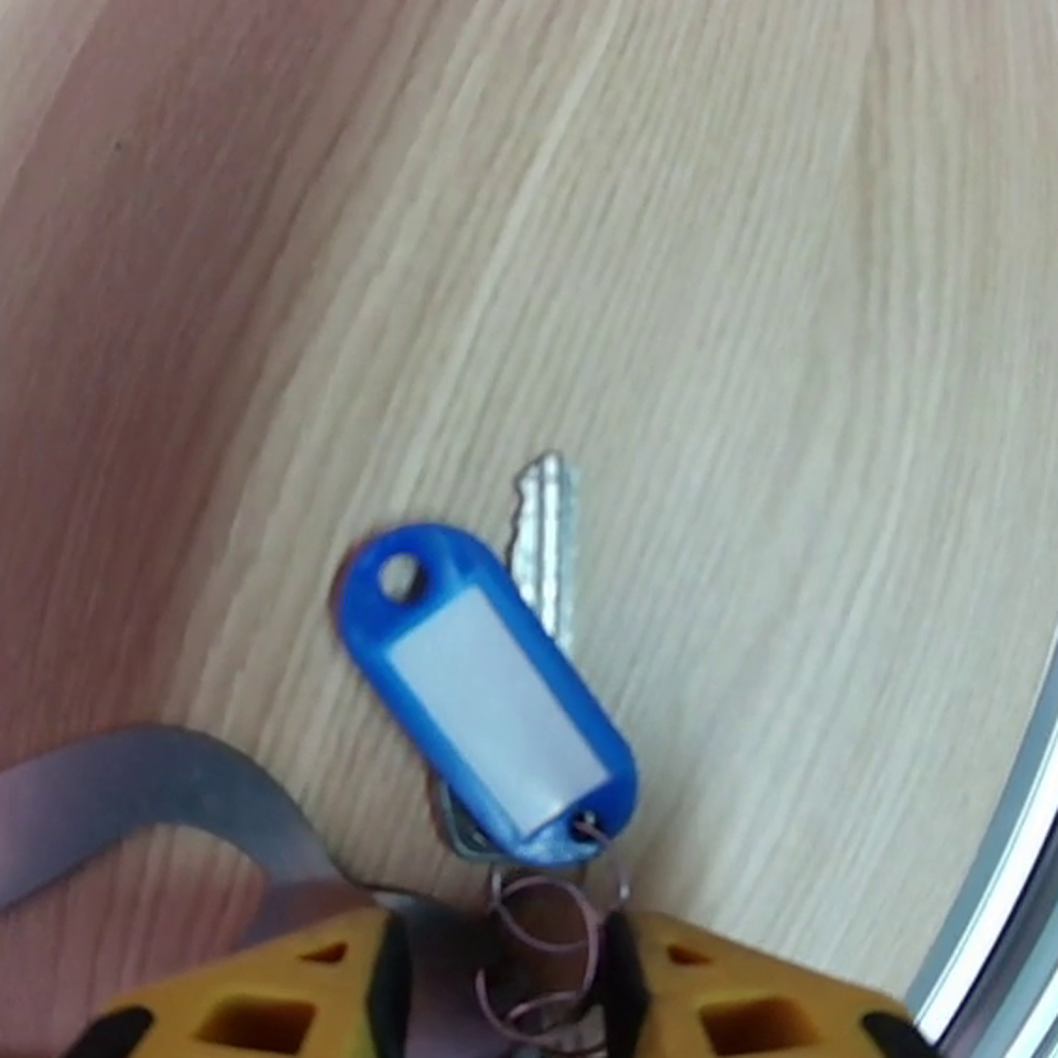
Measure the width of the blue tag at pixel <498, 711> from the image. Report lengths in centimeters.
2.1
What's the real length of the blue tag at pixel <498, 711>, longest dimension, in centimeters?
4.9
